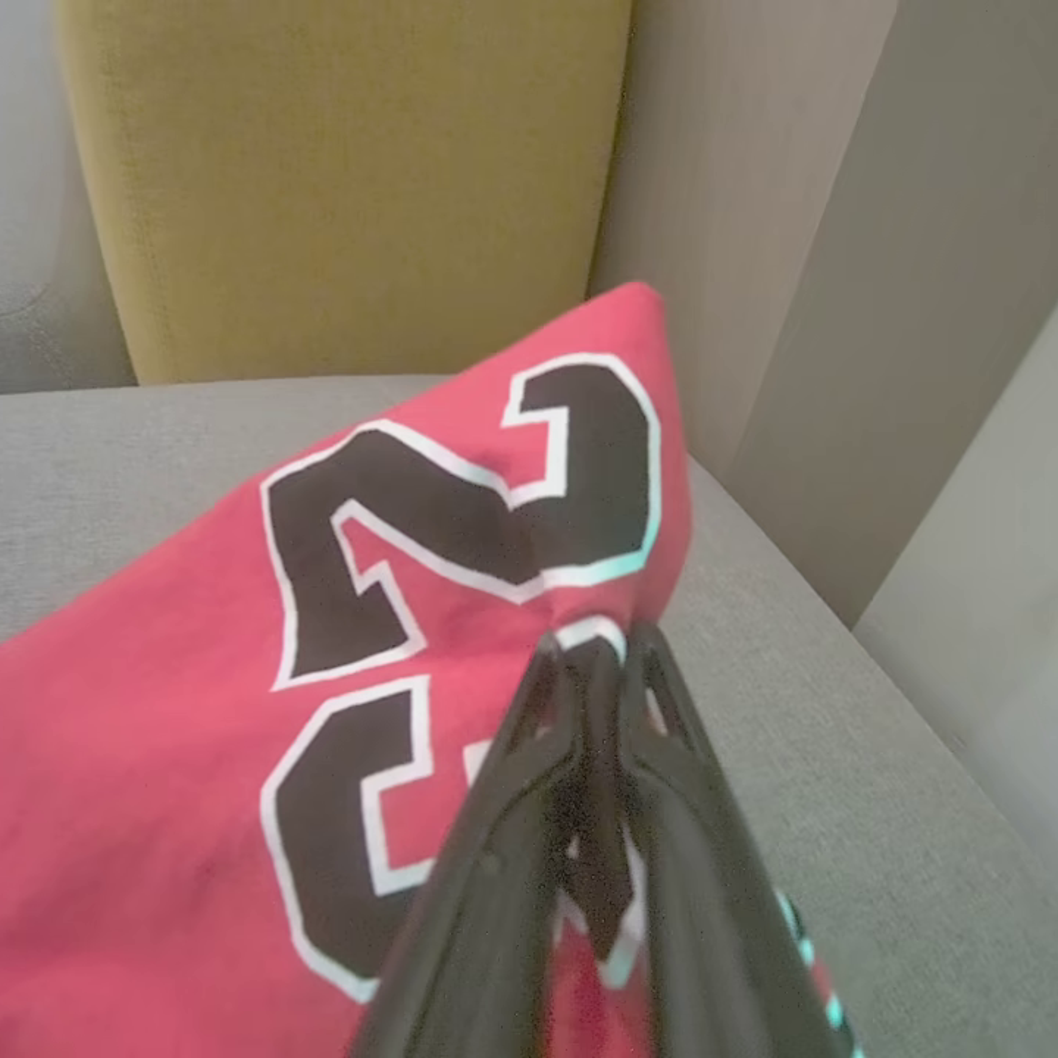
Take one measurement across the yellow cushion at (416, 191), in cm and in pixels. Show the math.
Actual span ≈ 30.1 cm
Edges: (90, 191), (601, 191)
Span in pixels = 601 − 90 = 511 px
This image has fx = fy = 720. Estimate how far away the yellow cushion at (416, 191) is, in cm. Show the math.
Depth = focal length × actual span / span in pixels = 720 × 30.1 / 511 = 42.4 cm
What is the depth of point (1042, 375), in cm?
48.1
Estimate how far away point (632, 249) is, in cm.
48.9
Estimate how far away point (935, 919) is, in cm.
21.5
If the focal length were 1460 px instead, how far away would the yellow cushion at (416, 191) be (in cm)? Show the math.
Depth = focal length × actual span / span in pixels = 1460 × 30.1 / 511 = 86.0 cm
